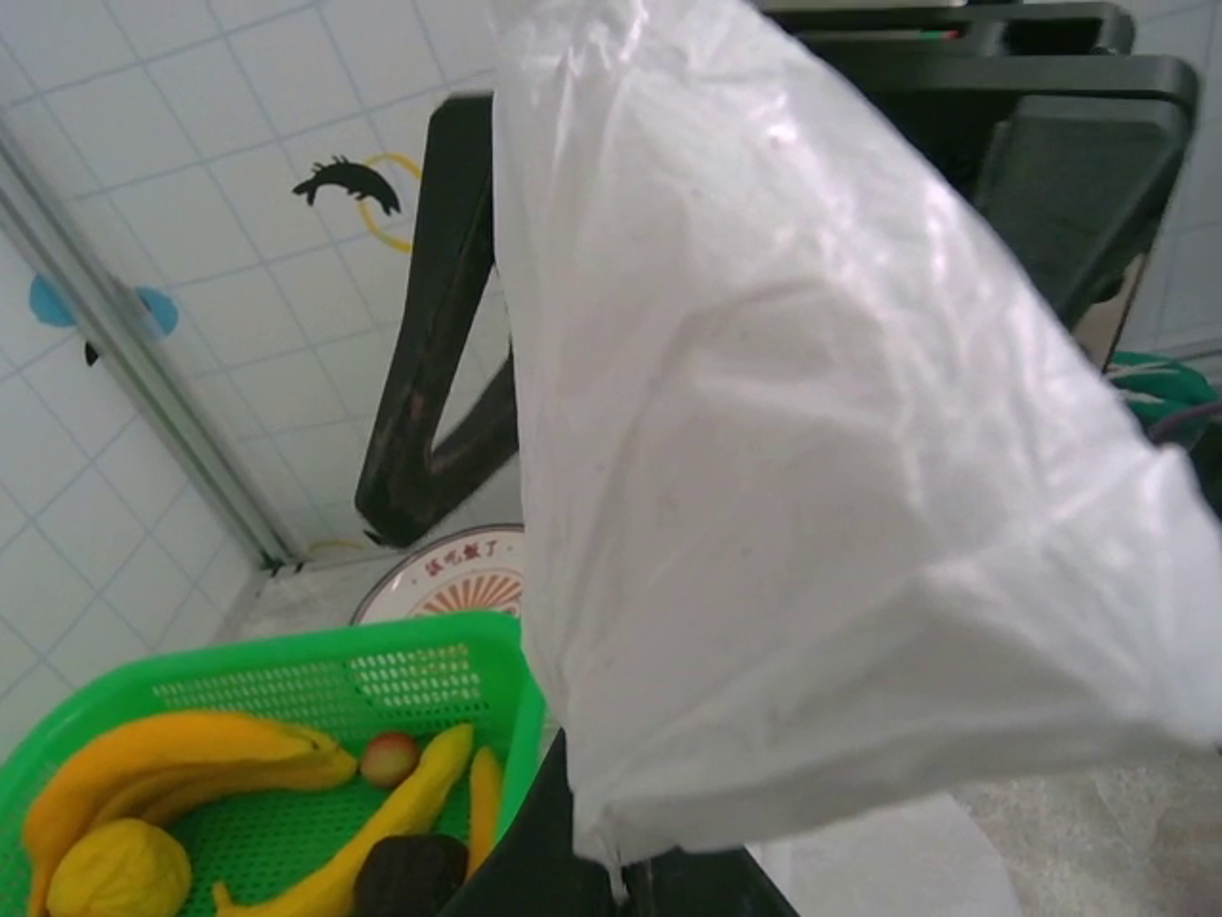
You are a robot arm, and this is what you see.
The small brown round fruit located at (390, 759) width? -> ~3.6 cm
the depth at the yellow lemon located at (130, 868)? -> ~44.2 cm
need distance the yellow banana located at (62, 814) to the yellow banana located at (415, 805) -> ~21.9 cm
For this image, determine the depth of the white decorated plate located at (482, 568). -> ~66.0 cm
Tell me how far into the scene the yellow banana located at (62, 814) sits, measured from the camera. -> ~45.4 cm
